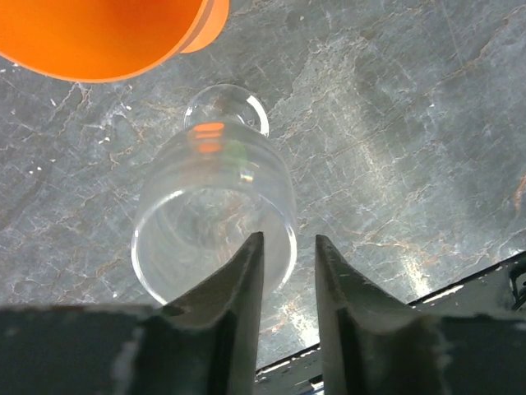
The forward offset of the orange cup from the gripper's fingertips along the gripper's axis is 5 cm.
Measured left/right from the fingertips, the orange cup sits 8 cm to the left.
